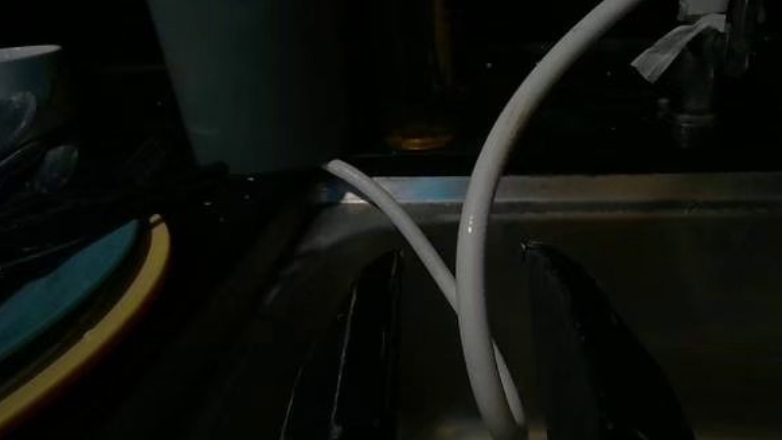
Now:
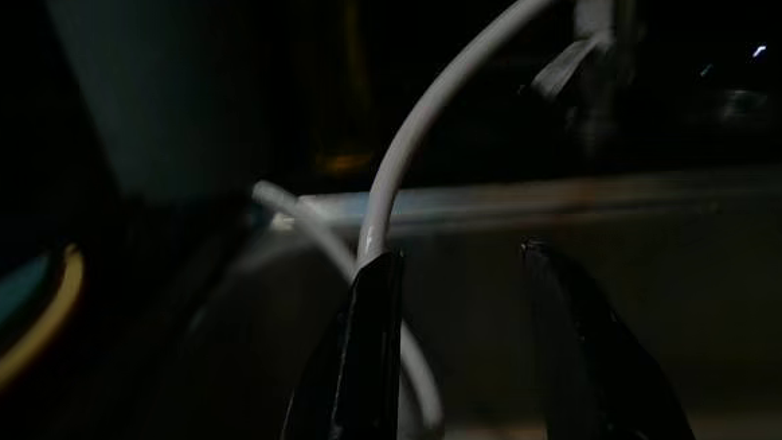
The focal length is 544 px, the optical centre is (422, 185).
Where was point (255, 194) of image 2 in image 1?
[329, 172]
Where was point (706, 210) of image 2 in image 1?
out of view
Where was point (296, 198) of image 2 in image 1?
[369, 179]
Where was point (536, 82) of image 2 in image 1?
[633, 67]
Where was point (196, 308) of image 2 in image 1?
[272, 284]
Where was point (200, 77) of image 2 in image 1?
[284, 47]
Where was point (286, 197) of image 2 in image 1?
[360, 177]
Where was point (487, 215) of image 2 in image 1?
[569, 206]
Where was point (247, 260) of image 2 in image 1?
[321, 238]
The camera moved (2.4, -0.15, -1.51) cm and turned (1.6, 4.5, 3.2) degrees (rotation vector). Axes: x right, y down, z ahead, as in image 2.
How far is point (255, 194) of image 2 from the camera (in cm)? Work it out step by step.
Match in image 1: (329, 172)
Lens distortion: small
Corrected for the turn = (329, 172) rotated by (-1.6, -4.5, -3.2) degrees = (284, 194)
Shift in x = 284 - 255 = 29 px
Pixels from centre = 284 - 422 = -138 px
Depth = (focal length * move right - pixels from centre * move ahead) / shift = (544 * 2.4 - (-138) * (-1.51)) / 29 = (1305.6 - 208.38) / 29 = 1097.22 / 29 = 37.8 cm
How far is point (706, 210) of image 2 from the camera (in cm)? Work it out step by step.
Match in image 1: out of view, so can't triangulate
Estimated depth: about 35.9 cm
